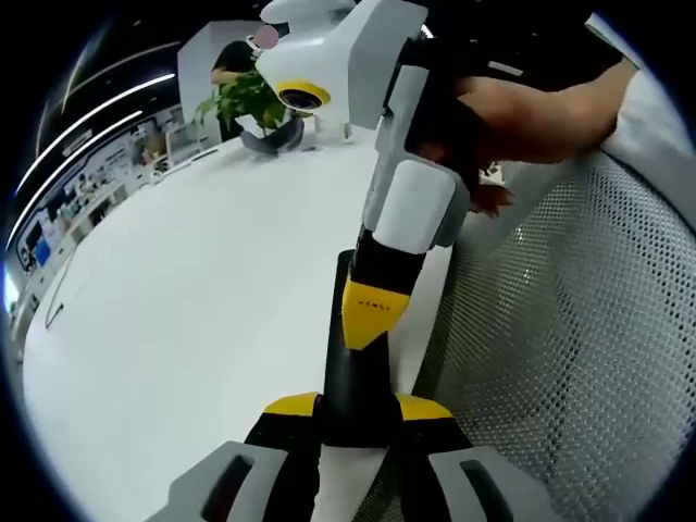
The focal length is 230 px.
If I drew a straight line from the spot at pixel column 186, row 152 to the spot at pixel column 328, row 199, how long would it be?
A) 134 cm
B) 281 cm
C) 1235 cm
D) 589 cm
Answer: B)
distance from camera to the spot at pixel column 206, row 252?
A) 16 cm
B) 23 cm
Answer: B)
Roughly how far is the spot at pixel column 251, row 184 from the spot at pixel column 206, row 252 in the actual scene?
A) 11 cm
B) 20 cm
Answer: B)
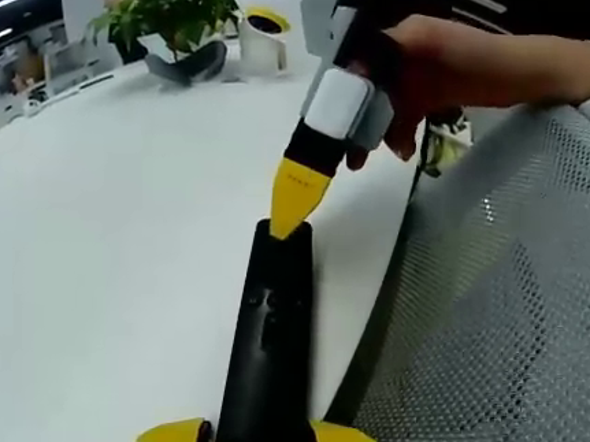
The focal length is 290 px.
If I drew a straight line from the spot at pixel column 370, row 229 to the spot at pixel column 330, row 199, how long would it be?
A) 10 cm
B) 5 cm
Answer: B)
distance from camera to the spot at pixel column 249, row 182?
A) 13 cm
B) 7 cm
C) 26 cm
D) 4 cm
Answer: C)
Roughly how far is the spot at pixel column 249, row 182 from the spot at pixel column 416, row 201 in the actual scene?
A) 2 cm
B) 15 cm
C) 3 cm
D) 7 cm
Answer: B)
